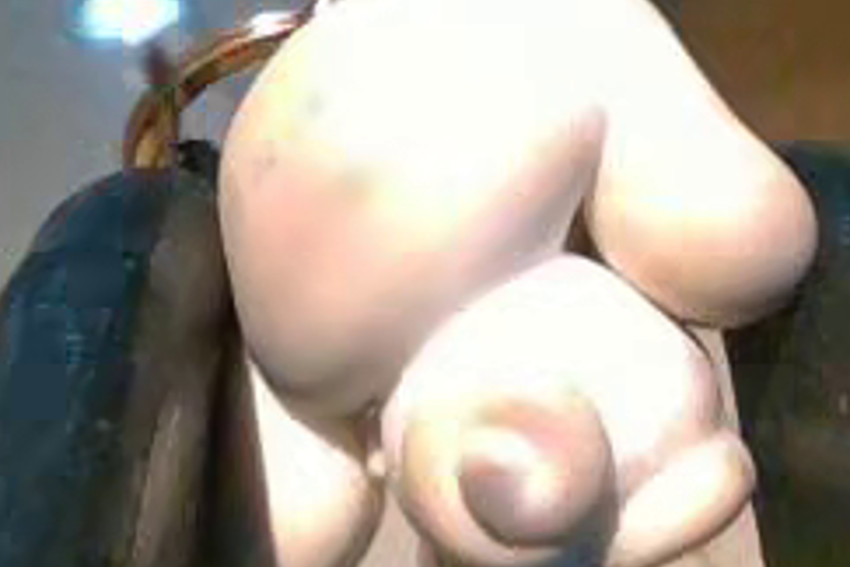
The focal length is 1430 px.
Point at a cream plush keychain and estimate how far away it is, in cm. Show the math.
Pixel: (491, 187)
Edges: (232, 273), (784, 291)
Apparent span = √((784 − 232)² + (291 − 273)²) = 552 px
Physical span ≈ 3.2 cm
Depth = focal length × physical span / apparent span = 1430 × 3.2 / 552 = 8.3 cm
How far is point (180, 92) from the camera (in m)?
0.105
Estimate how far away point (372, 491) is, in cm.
8.8
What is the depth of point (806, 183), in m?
0.083
